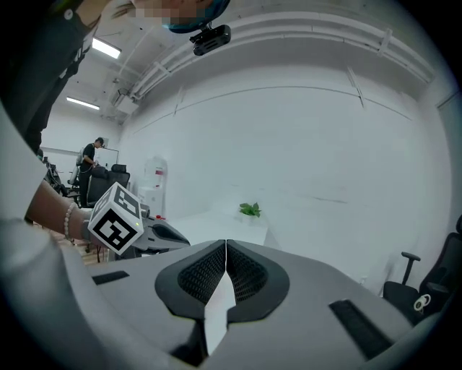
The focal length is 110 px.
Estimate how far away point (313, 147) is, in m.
0.743
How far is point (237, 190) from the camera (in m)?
1.010
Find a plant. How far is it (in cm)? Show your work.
Position in the image: (249, 209)
Endpoints: (240, 210), (260, 210)
Size in pixels = 260 - 240 = 20 px
Actual size: about 16.2 cm
Distance = focal length * actual size / size in pixels = 110 * 16.2 / 20 = 89.1 cm
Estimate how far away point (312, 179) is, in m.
0.747
